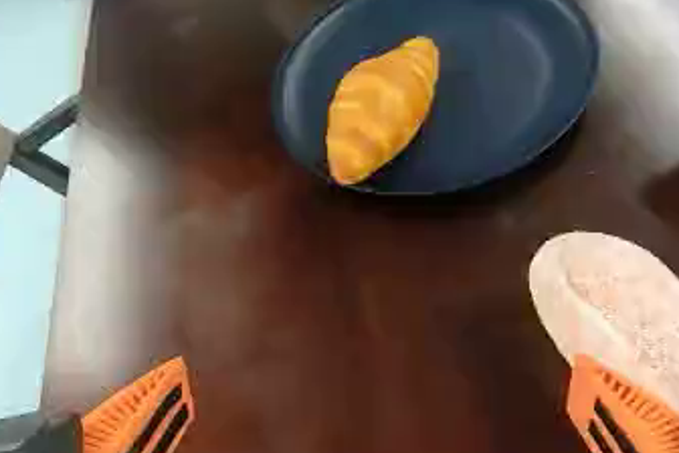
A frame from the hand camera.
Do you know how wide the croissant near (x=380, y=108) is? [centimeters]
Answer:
6.5
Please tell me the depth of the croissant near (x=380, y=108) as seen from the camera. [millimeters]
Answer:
328
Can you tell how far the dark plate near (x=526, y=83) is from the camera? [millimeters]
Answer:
371
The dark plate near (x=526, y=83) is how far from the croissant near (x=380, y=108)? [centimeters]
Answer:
12.5
